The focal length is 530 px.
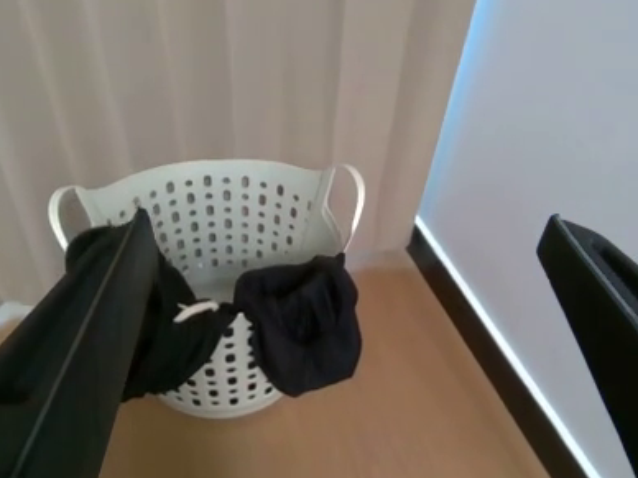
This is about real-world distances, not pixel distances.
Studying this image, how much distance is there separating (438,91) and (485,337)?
1.605 feet

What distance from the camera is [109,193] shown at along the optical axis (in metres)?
0.884

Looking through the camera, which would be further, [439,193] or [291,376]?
[439,193]

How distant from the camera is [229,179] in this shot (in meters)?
1.011

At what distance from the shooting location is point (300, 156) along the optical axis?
102.1 cm

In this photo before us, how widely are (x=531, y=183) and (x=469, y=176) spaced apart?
175 millimetres

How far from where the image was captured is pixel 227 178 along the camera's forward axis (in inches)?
39.81

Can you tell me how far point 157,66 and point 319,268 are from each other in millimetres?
398

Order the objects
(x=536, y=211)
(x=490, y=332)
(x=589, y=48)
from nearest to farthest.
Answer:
(x=589, y=48) < (x=536, y=211) < (x=490, y=332)

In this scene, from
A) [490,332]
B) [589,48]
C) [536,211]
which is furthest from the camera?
[490,332]

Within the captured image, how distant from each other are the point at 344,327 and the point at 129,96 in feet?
1.594

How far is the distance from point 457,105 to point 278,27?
385 millimetres

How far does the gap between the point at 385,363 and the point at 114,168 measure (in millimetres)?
636

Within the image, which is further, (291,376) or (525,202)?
(525,202)

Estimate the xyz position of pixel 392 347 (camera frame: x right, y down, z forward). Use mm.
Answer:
(153, 227, 1118)

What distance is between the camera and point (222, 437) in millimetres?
937

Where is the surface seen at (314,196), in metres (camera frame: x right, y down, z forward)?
(-0.008, -0.076, 0.959)

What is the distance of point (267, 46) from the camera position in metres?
0.854

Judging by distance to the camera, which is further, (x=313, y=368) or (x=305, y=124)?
(x=305, y=124)

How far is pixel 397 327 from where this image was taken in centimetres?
115.8

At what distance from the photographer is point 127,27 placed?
2.507 ft

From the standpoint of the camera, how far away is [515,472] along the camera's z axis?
3.057 ft

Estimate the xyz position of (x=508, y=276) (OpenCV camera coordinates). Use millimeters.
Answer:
(346, 69, 983)
